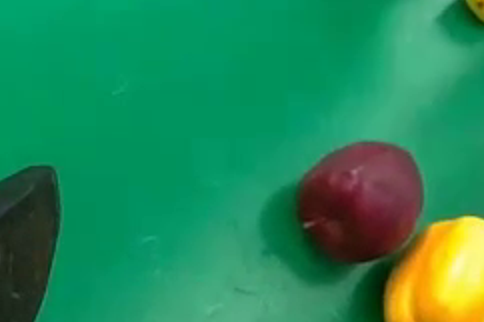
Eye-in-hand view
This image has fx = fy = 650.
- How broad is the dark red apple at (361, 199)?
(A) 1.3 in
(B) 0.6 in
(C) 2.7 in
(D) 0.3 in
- C
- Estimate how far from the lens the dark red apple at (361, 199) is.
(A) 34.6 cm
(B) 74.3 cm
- A
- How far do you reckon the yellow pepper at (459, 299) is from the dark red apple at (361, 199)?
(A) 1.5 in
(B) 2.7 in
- B
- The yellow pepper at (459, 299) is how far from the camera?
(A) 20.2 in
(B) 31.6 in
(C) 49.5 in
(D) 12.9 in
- D
